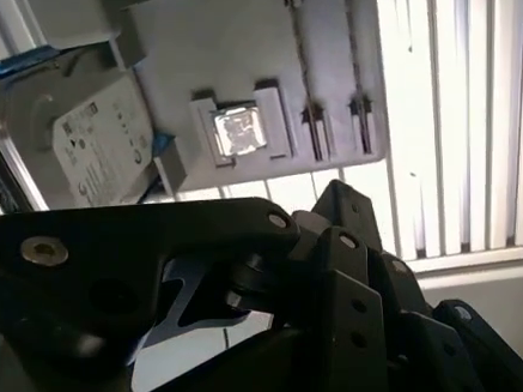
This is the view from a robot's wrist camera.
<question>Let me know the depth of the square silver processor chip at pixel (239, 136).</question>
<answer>351mm</answer>
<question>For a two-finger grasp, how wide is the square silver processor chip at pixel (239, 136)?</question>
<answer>34mm</answer>
